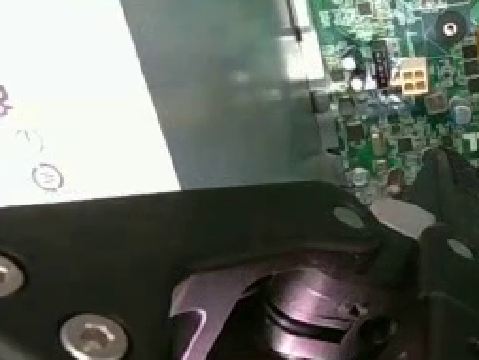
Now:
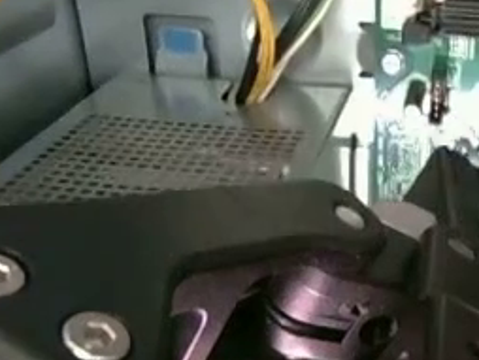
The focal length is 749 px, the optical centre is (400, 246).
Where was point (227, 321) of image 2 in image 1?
on the gripper
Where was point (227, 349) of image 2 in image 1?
on the gripper
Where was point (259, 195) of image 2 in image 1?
on the gripper
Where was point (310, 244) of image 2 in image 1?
on the gripper
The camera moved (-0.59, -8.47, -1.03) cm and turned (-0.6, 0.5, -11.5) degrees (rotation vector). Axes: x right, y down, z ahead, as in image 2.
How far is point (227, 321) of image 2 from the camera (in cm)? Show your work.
Match in image 1: it moves with the camera, so can't triangulate
Depth ≈ 10.9 cm
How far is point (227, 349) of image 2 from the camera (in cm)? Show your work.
Match in image 1: it moves with the camera, so can't triangulate
Depth ≈ 10.7 cm
